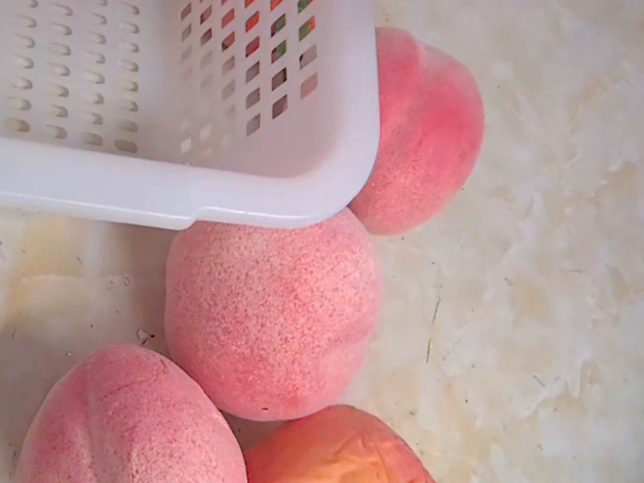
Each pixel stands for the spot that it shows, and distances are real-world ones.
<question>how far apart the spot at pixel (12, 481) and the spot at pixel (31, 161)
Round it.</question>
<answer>About 13 centimeters</answer>
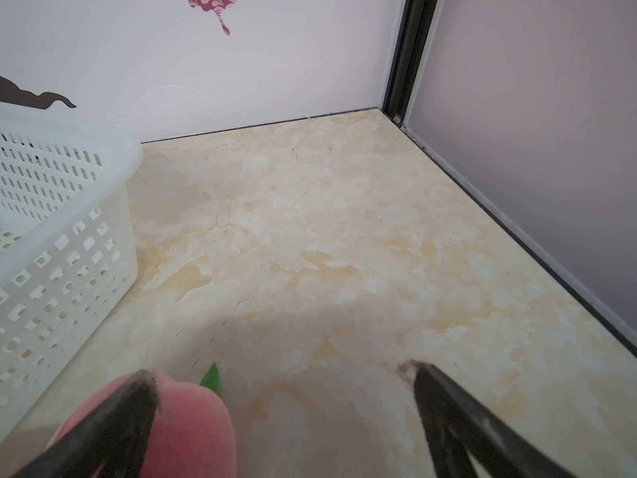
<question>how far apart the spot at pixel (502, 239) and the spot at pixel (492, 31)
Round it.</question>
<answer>About 23 centimeters</answer>
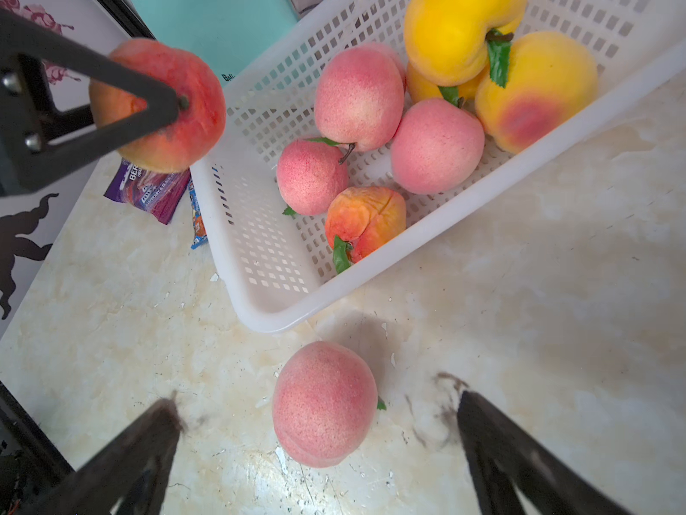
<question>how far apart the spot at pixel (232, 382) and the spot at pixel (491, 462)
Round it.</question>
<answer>About 29 centimeters</answer>
